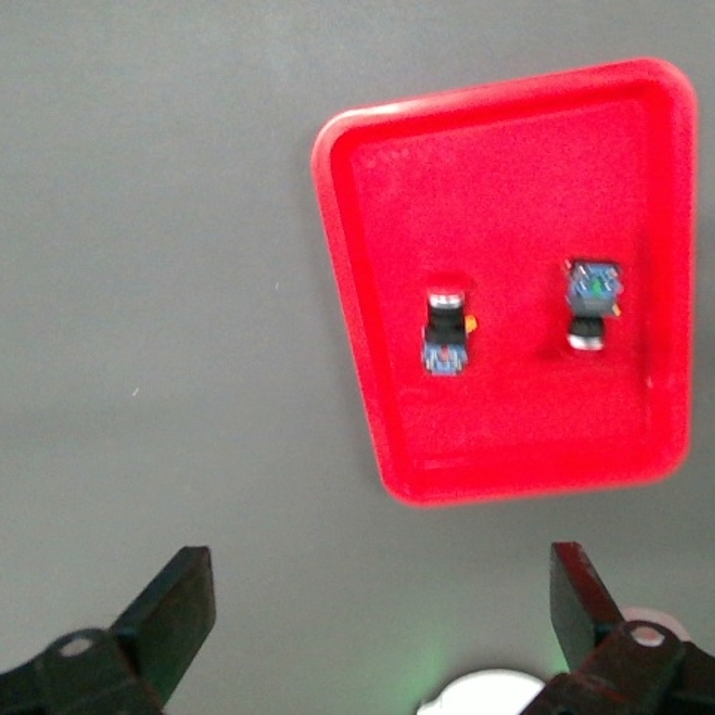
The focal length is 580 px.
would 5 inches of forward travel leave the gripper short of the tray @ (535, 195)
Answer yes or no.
Yes
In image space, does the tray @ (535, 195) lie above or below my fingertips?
Above
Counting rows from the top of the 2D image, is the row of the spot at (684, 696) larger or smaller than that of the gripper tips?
Larger
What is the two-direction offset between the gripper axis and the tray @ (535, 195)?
9.7 centimetres right and 16.5 centimetres up
